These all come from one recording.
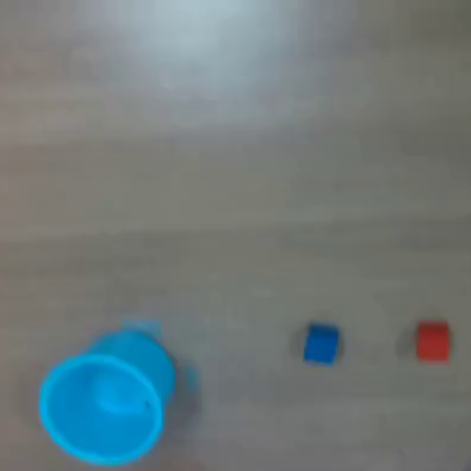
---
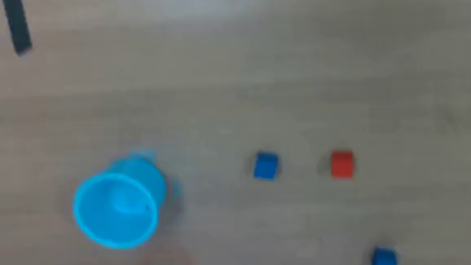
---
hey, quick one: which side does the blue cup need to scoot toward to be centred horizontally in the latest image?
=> right
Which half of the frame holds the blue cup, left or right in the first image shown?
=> left
